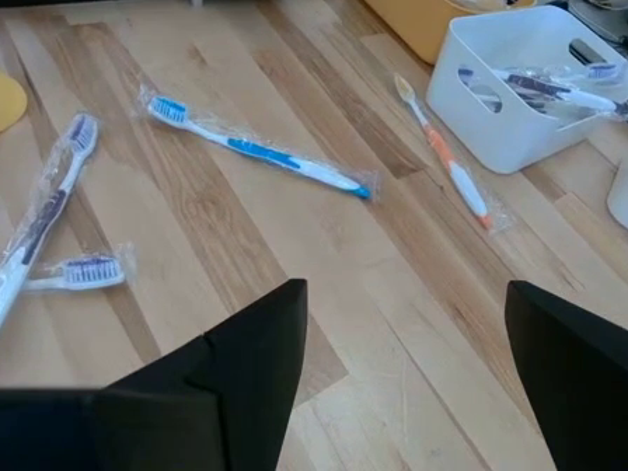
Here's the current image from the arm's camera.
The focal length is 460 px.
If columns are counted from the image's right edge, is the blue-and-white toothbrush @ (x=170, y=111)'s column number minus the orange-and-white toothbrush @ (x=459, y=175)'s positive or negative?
positive

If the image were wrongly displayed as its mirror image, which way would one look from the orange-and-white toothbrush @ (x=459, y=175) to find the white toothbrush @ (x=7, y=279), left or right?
right

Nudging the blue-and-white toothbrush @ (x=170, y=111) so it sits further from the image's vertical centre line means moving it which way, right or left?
left

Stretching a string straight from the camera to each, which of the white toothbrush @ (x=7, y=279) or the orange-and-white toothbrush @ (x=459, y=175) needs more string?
the orange-and-white toothbrush

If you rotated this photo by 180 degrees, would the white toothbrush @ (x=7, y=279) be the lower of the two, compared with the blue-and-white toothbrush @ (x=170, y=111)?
no

